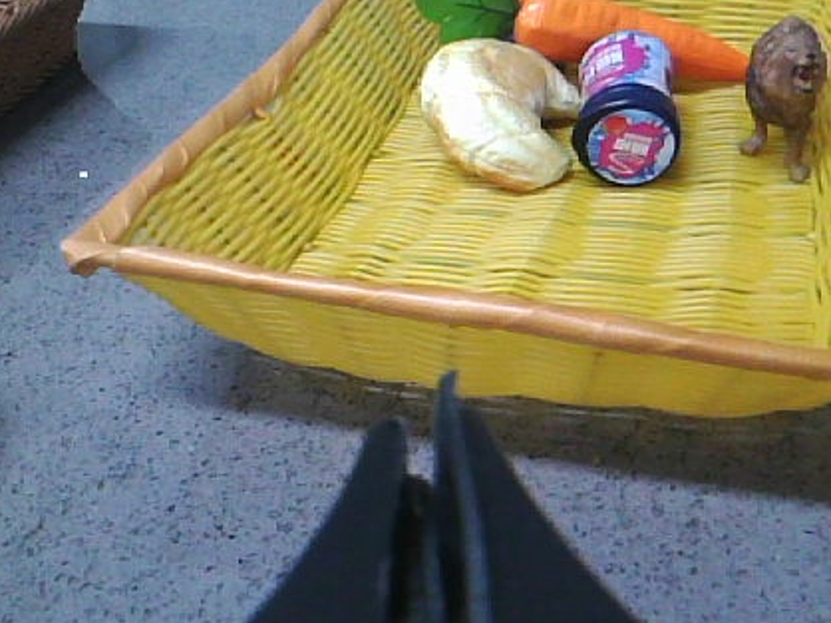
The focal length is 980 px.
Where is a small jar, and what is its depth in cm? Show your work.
Pixel: (627, 136)
Edges: (583, 107), (674, 107)
Apparent size = 674 − 583 = 91 px
Real size ≈ 4.1 cm
Distance from the camera = focal length × real size / apparent size = 980 × 4.1 / 91 = 44.2 cm
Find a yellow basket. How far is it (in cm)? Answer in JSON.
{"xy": [309, 223], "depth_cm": 44.3}
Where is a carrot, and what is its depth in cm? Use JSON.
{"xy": [561, 20], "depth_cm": 51.0}
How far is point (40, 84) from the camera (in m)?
0.614
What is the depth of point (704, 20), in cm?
59.5
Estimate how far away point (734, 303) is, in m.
0.390
